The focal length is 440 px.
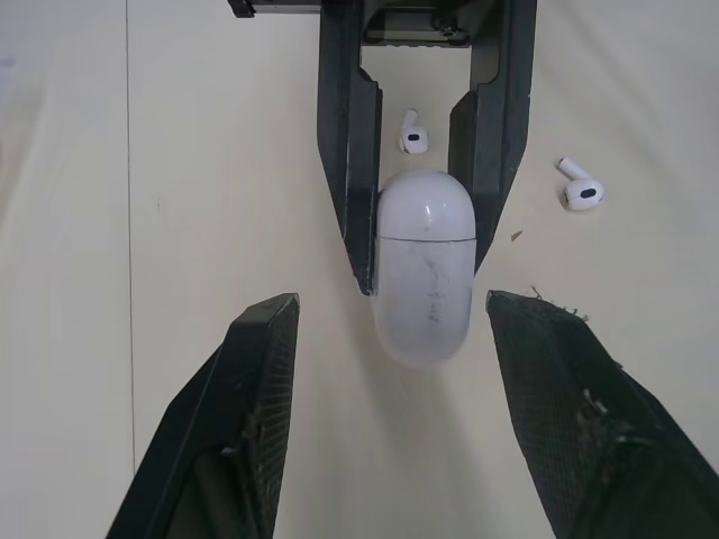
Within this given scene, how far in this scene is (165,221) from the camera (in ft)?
0.920

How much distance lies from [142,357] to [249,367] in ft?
0.681

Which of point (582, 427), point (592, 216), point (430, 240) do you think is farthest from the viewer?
point (592, 216)

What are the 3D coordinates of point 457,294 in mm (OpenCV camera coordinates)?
(20, 5, 90)

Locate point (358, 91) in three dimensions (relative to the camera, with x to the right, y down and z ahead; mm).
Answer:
(0, -41, 99)

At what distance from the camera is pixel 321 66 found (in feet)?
0.329

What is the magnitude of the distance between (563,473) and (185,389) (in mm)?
62

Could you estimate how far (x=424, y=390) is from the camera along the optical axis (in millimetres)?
195

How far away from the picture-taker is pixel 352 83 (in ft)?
0.325

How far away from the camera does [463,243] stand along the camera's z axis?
88 mm

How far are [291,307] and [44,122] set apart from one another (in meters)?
0.405

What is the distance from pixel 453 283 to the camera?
89 millimetres

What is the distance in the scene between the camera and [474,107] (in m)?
0.100

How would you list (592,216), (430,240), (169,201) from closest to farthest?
(430,240) < (592,216) < (169,201)

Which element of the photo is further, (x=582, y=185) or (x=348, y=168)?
(x=582, y=185)

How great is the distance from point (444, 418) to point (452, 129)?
4.96 inches

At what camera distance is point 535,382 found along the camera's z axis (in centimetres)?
7.8

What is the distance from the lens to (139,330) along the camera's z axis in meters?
0.250

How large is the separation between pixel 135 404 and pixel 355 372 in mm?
126

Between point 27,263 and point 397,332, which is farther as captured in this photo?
point 27,263

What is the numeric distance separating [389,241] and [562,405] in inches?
1.77

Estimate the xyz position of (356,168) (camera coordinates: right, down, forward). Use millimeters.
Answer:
(-1, -23, 101)

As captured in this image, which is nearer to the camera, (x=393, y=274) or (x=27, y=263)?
(x=393, y=274)
